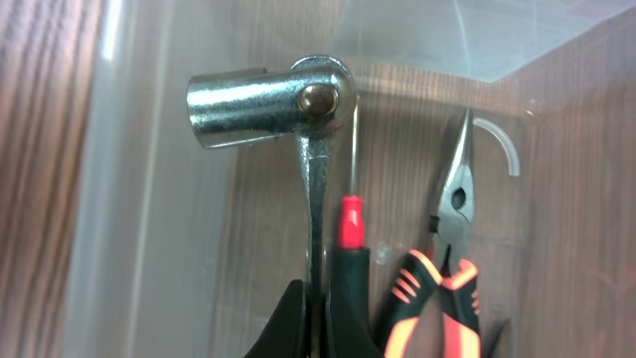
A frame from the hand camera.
Let me know the depth of the spot at x=338, y=121.
3.2 inches
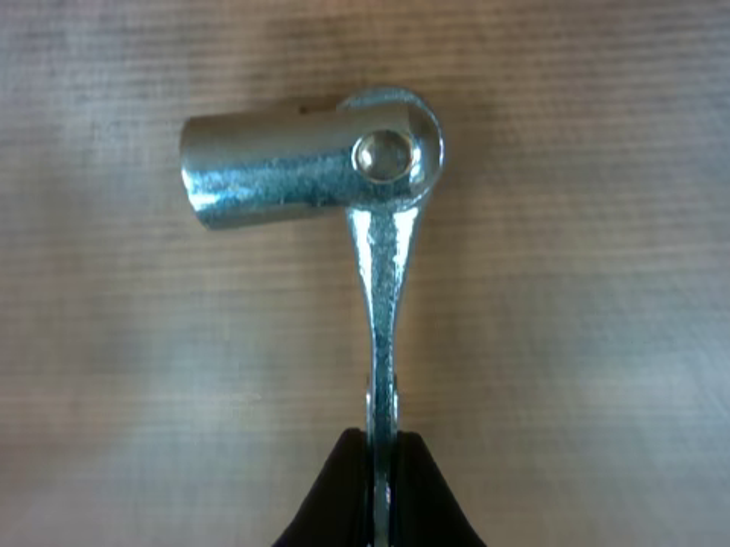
Let me know the depth of the spot at x=11, y=41.
3.1 inches
